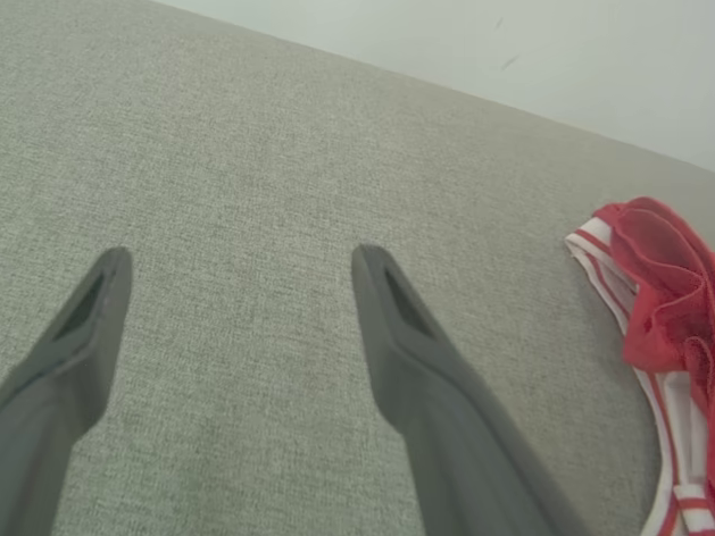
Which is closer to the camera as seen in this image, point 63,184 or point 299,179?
point 63,184

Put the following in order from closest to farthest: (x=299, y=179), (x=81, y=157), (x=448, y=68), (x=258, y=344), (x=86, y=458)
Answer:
(x=86, y=458)
(x=258, y=344)
(x=81, y=157)
(x=299, y=179)
(x=448, y=68)

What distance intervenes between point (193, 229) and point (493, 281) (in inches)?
5.46

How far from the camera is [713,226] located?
0.409m

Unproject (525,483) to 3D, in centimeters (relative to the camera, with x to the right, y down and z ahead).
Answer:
(1.9, 2.5, 6.8)

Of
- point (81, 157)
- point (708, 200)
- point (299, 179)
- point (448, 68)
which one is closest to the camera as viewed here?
point (81, 157)

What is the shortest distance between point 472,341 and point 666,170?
33.7 cm

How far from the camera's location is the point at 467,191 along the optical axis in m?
0.318

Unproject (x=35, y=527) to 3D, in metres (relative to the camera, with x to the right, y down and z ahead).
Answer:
(-0.039, 0.033, 0.062)

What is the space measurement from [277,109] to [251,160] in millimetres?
63

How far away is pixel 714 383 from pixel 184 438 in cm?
19.5

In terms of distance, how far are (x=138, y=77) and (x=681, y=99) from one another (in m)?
0.655

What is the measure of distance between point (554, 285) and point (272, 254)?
0.138m

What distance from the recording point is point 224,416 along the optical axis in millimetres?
176

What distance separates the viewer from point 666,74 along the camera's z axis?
69.0 cm

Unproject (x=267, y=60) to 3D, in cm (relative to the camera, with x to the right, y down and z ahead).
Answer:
(-6.1, -14.4, 36.9)

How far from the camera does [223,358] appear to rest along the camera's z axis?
0.617ft

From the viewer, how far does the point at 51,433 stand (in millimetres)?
67

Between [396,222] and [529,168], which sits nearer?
[396,222]

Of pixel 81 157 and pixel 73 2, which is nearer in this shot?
pixel 81 157

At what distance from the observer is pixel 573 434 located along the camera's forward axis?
228 millimetres

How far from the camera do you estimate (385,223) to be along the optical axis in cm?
27.0

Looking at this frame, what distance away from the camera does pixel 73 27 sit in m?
0.315
